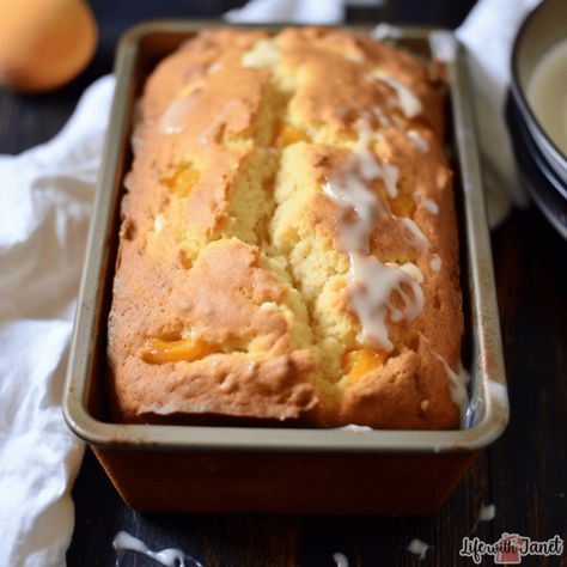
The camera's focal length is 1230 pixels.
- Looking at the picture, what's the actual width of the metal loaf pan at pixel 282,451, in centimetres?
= 15.0
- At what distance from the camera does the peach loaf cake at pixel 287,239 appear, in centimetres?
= 41.3
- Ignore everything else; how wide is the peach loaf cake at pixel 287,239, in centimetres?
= 11.1
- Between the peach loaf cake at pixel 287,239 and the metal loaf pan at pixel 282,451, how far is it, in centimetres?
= 8.1
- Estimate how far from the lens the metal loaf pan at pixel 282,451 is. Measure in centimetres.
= 36.5
